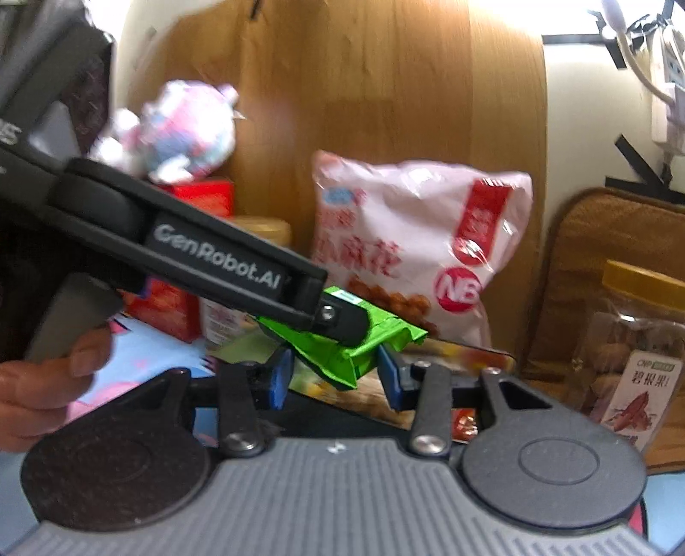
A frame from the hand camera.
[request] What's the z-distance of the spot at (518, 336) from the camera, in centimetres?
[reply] The spot at (518, 336) sits about 30.1 cm away.
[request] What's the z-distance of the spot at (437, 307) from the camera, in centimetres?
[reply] The spot at (437, 307) sits about 25.7 cm away.
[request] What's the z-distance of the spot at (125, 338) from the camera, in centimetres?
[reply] The spot at (125, 338) sits about 32.3 cm away.
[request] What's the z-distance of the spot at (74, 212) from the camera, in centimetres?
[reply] The spot at (74, 212) sits about 6.4 cm away.
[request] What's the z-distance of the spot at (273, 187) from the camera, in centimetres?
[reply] The spot at (273, 187) sits about 38.5 cm away.
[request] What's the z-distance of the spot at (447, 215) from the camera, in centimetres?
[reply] The spot at (447, 215) sits about 27.0 cm away.
